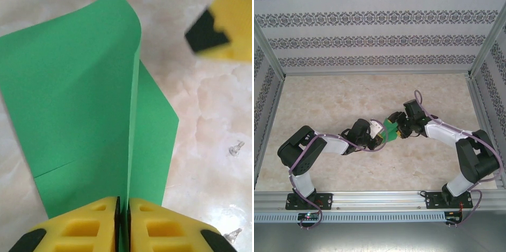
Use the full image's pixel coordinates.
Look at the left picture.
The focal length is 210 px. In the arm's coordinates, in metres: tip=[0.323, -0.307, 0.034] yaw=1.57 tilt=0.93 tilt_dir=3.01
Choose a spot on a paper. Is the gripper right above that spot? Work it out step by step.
Paper: pixel (87, 107)
Going straight down, the gripper lands at: (117, 212)
Error right in the image ≈ -0.020 m
Error up in the image ≈ 0.060 m
Image right, in the arm's axes = (cos(yaw), sin(yaw)) = (cos(1.57), sin(1.57)) = (0.001, 1.000)
Image up, in the arm's axes = (-sin(yaw), cos(yaw)) = (-1.000, 0.001)
Move = error right × image right + error up × image up = -0.020 × (0.001, 1.000) + 0.060 × (-1.000, 0.001) = (-0.060, -0.020) m
New position = tip + move = (0.323, -0.307) + (-0.060, -0.020) = (0.263, -0.327) m
Distance to move = √((-0.060)² + (-0.020)²) = 0.063 m
Lined up (within 0.02 m)? 0.063 ≥ 0.02, so no
